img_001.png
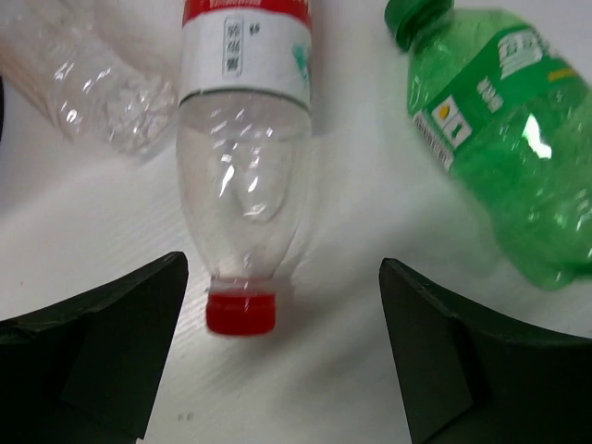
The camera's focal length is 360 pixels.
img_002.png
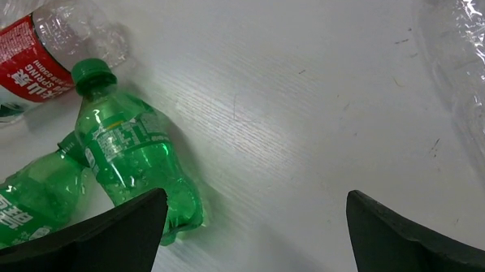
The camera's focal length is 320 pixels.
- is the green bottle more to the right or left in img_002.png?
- left
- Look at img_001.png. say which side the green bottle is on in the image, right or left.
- right
